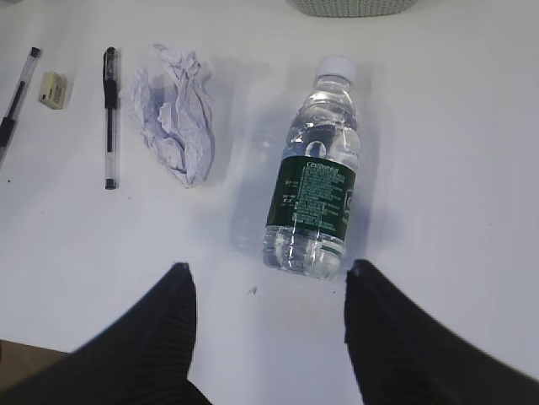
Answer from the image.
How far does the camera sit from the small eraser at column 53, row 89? 0.415 metres
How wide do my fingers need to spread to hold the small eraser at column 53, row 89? 0.028 metres
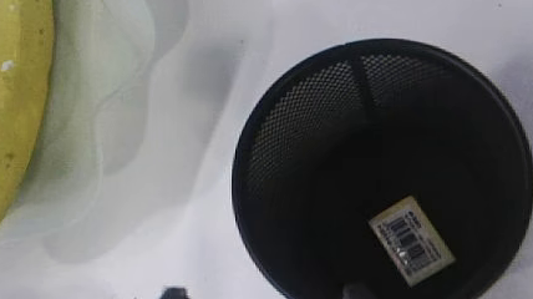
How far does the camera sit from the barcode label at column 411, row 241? 0.256 metres
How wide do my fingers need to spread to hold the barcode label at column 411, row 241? 0.022 metres
